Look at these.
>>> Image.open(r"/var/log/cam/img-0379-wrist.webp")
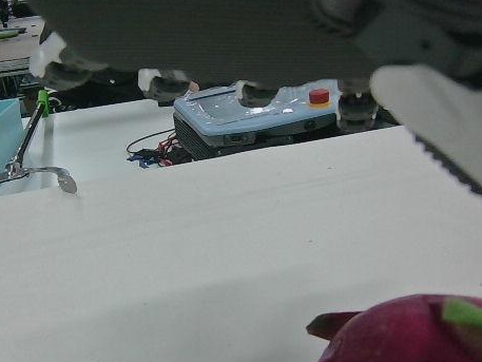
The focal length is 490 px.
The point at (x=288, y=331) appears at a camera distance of thirty-two centimetres.
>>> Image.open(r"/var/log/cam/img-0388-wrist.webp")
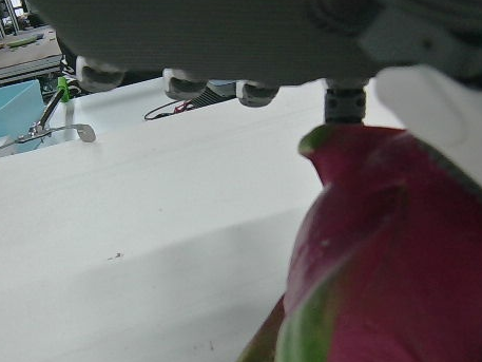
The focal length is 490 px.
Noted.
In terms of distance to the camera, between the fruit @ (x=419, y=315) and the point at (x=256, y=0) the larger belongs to the fruit @ (x=419, y=315).
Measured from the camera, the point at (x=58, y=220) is forty centimetres away.
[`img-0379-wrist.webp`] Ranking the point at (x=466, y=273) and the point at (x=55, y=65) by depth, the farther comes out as the point at (x=466, y=273).
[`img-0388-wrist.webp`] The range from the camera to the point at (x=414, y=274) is ten centimetres.
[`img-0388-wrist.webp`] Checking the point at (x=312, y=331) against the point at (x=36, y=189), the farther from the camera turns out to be the point at (x=36, y=189).
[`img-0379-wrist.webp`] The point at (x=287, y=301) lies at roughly thirty-five centimetres from the camera.
